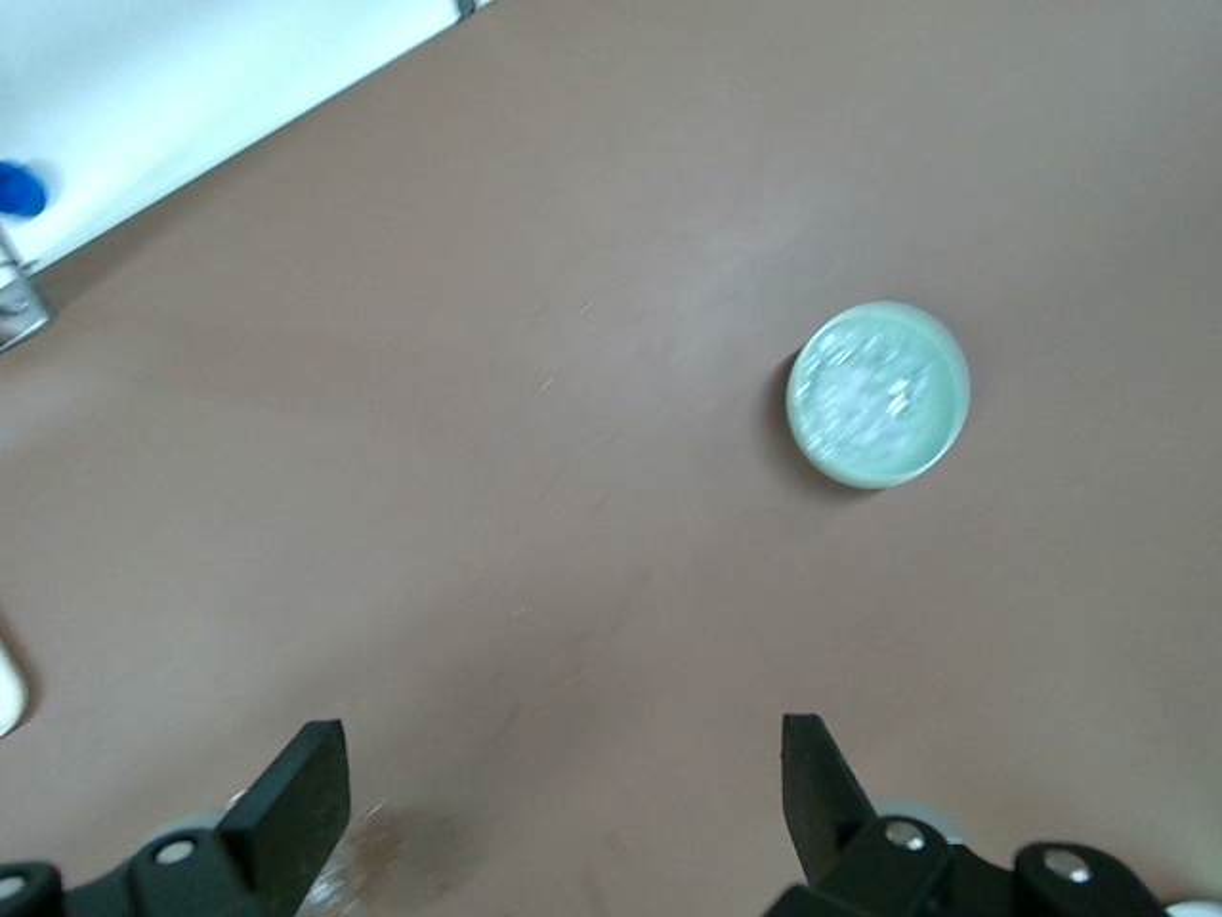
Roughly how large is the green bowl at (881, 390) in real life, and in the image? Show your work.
Physical size ≈ 14.3 cm
Edges: (811, 462), (945, 329)
Apparent size = √((945 − 811)² + (462 − 329)²) = 189 px
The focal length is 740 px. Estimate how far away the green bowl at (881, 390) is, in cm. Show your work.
Distance from the camera = focal length × physical size ÷ apparent size = 740 × 14.3 ÷ 189 = 56.0 cm
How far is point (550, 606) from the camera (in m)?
0.602
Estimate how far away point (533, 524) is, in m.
0.601
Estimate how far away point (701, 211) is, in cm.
60.3
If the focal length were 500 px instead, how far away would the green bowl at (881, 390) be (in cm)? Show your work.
Distance from the camera = focal length × physical size ÷ apparent size = 500 × 14.3 ÷ 189 = 37.8 cm
